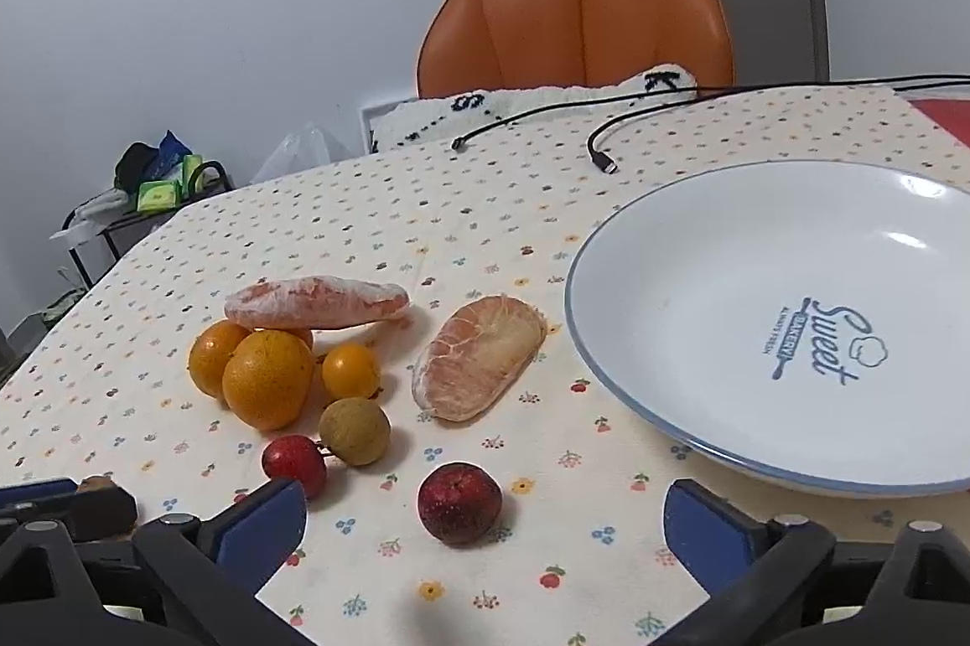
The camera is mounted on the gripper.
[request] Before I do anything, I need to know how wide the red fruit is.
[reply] The red fruit has a width of 0.026 meters.
